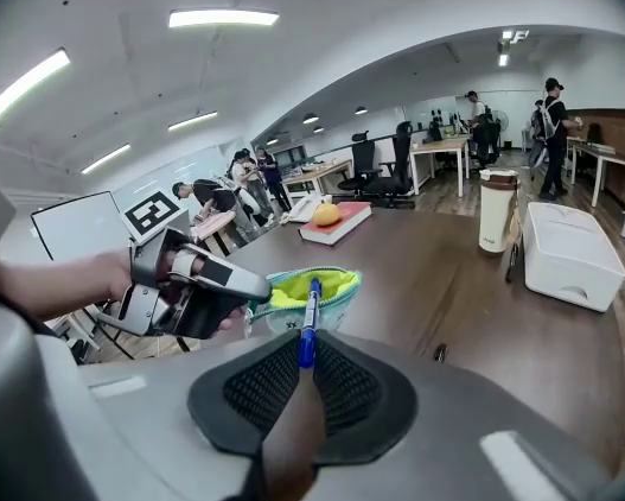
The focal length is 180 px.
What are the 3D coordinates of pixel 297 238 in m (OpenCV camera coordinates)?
(-0.066, -0.053, 0.754)

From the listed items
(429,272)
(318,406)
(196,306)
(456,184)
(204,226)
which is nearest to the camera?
(196,306)

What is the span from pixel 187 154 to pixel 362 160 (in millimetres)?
4578

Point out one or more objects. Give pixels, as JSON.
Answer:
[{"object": "slim blue plastic pen", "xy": [311, 299]}]

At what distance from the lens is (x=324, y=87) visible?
2490 mm

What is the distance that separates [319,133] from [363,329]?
644.3 cm

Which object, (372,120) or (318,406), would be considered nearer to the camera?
(318,406)

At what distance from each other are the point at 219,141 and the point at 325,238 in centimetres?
560.1

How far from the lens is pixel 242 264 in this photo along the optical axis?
70.7cm

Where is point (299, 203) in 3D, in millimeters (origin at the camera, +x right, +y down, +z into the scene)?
(-72, -259, 961)

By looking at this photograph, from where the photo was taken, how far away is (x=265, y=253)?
0.721 meters

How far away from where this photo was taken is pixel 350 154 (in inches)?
112.65

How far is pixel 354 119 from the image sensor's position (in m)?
4.621

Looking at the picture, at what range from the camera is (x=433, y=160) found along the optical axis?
117.11 inches

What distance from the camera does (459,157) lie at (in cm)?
188.6

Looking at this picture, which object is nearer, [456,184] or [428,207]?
[428,207]

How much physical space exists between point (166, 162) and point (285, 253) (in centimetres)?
533.9

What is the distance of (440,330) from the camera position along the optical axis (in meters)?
0.248
